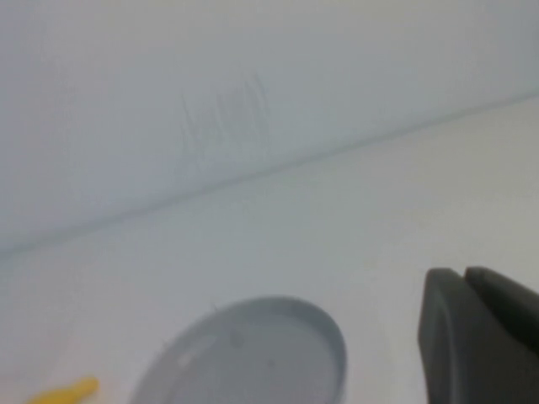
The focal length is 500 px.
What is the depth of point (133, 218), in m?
0.72
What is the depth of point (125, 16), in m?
0.58
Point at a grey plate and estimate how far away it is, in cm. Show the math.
Location: (272, 349)
Opposite edges: (166, 350), (344, 350)
Size in the image = 344 - 166 = 178 px
Actual size ≈ 13.9 cm
Depth = focal length * actual size / size in the image = 500 * 13.9 / 178 = 39.0 cm
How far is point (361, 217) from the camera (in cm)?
54.9
